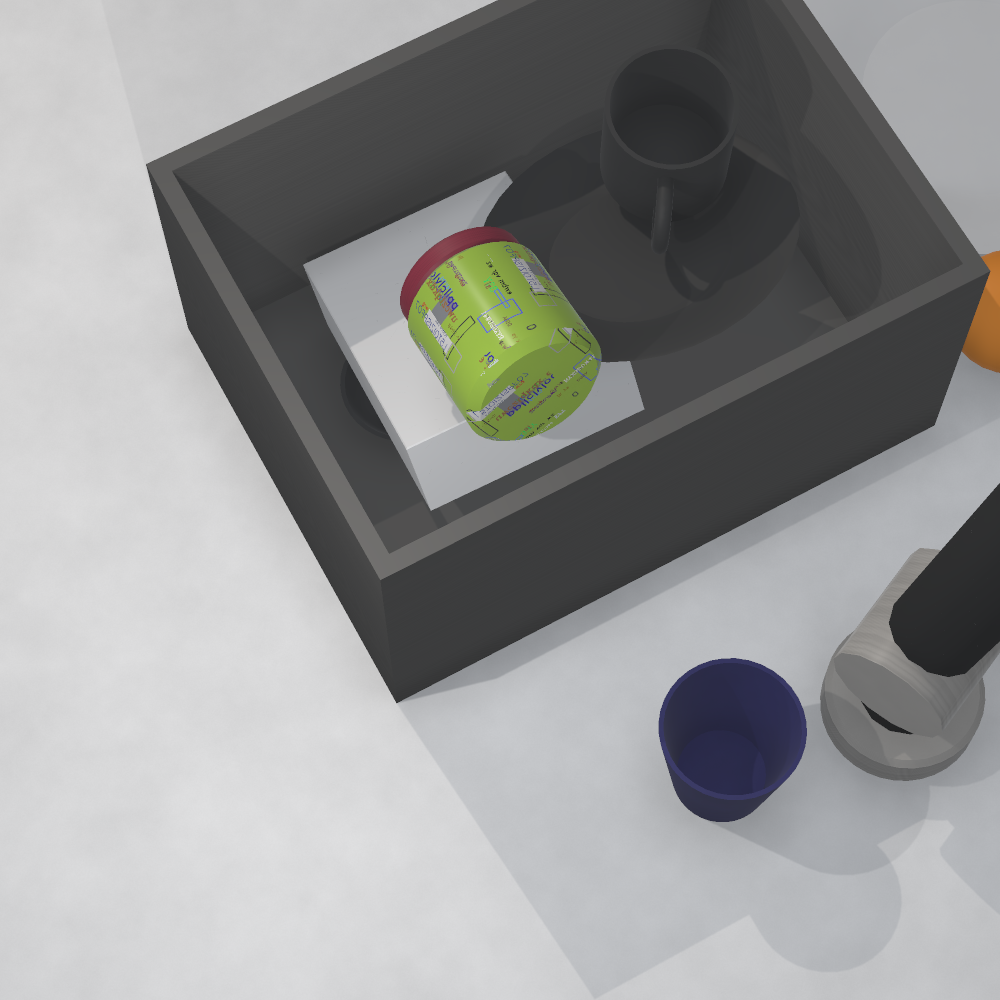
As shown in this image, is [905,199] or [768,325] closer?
[905,199]

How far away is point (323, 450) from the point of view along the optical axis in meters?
1.490

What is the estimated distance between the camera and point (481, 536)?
4.862 feet

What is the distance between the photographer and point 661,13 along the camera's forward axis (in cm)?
169.7

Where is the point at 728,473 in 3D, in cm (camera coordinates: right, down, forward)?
(13.9, -1.6, 160.6)

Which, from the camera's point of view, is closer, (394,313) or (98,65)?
(394,313)

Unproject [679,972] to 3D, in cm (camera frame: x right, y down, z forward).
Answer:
(10.9, 28.6, 159.7)

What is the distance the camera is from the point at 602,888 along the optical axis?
161.7 cm

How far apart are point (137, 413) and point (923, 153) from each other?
1.850 ft

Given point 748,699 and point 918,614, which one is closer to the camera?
point 918,614

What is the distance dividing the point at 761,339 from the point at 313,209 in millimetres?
312

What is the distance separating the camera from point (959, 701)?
152.5 centimetres

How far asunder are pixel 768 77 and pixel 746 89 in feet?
0.160

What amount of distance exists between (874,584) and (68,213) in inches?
23.60

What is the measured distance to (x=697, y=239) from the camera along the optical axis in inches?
64.05

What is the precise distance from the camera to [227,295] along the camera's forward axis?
1528mm

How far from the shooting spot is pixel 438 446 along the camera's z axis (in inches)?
62.39
